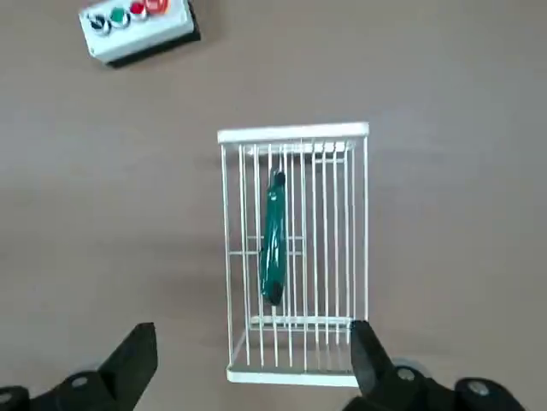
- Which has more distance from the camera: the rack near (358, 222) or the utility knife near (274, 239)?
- the rack
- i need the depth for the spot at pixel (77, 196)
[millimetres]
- 610 mm
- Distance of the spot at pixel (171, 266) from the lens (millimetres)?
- 598 mm
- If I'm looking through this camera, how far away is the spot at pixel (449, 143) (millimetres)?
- 529 mm
